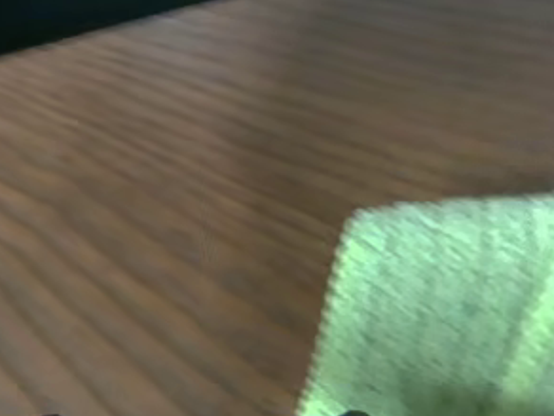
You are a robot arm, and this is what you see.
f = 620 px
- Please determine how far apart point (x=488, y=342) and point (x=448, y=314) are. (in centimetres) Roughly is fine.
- 1 cm
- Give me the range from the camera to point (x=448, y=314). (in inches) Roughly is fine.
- 5 in
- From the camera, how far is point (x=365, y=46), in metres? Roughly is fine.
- 0.19 m
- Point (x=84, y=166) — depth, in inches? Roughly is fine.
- 8 in
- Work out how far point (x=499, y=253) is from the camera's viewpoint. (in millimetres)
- 127 mm
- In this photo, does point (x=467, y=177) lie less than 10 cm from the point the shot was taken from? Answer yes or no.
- no
